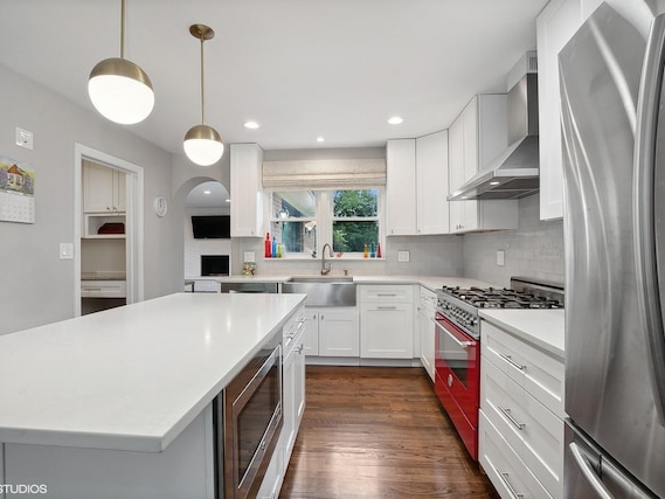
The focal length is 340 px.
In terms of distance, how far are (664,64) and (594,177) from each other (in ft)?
0.90

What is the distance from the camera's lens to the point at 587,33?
2.89 feet

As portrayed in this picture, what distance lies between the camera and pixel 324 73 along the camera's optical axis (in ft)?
7.58

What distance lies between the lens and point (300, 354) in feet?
6.89

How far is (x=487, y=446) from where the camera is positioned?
1.72 meters

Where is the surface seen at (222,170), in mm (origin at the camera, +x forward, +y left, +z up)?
(4183, 1386, 1001)

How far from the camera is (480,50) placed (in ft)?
6.84

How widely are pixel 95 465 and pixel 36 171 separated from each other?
257 centimetres

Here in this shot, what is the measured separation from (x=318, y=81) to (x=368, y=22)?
2.23 feet

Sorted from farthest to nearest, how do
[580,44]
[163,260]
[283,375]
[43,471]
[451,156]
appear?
[163,260] > [451,156] > [283,375] > [580,44] > [43,471]

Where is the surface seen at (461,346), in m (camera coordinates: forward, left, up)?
(2.06, -0.78, -0.59)

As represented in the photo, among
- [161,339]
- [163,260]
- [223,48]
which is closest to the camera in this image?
[161,339]

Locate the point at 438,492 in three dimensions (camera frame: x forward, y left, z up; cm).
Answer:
(171, -54, -123)

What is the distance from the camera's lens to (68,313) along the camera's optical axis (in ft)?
8.81

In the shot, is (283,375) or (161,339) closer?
(161,339)

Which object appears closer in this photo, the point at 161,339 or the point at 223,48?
the point at 161,339

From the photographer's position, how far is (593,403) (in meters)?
0.85

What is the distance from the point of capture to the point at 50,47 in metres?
1.98

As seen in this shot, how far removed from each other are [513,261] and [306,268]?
7.56 feet

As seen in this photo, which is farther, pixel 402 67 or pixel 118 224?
pixel 118 224

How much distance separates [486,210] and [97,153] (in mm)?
3424

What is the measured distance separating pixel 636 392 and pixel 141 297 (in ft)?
13.3

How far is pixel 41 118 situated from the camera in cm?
247
